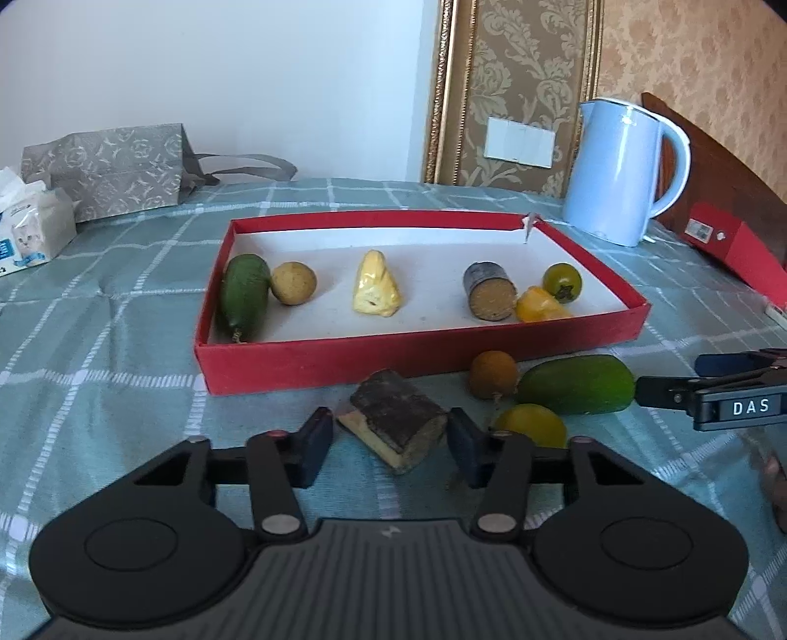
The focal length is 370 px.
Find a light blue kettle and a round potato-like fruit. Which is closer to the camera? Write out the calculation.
Light blue kettle: pixel (613, 178), depth ≈ 46.7 cm
Round potato-like fruit: pixel (293, 283), depth ≈ 23.6 cm
Comparison: 23.6 < 46.7
Closer to the camera: round potato-like fruit
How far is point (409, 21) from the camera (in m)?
0.583
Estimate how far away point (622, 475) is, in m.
0.072
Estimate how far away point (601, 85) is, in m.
0.685
